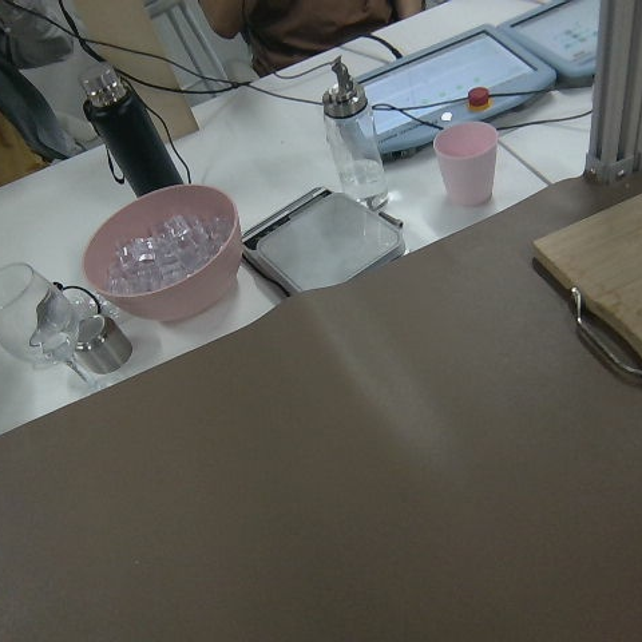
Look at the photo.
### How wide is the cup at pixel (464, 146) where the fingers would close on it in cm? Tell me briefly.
The cup at pixel (464, 146) measures 6.4 cm across.

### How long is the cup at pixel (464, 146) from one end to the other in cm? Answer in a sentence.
The length of the cup at pixel (464, 146) is about 9.9 cm.

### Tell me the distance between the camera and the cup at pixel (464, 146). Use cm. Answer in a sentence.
From the lens, the cup at pixel (464, 146) is about 75.6 cm away.

